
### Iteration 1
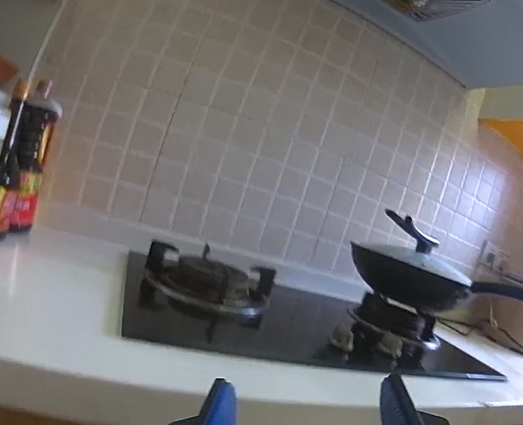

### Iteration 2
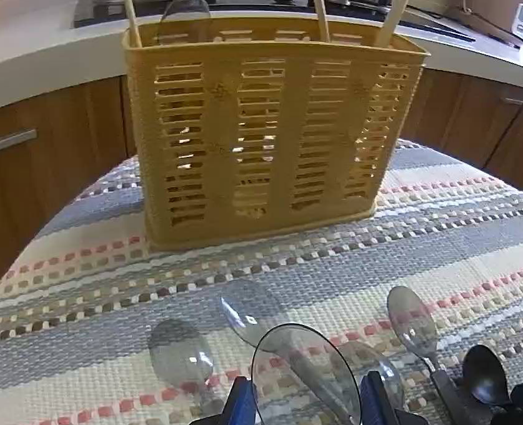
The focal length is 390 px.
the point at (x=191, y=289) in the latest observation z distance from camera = 24 centimetres
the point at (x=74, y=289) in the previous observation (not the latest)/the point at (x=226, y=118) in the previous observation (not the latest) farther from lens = the point at (x=226, y=118) in the previous observation (not the latest)
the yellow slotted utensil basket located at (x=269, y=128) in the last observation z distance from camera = 23 centimetres
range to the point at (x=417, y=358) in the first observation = 60 centimetres
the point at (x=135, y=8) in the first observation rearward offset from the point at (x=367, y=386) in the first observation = 36 centimetres
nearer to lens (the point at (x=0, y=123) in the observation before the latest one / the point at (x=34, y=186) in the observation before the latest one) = the point at (x=0, y=123) in the observation before the latest one
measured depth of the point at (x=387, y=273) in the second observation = 27 centimetres
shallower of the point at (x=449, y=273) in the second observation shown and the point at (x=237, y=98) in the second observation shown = the point at (x=237, y=98) in the second observation shown
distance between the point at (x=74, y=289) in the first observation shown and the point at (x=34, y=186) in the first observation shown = 31 centimetres
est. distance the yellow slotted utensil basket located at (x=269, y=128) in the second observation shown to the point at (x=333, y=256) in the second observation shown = 11 centimetres
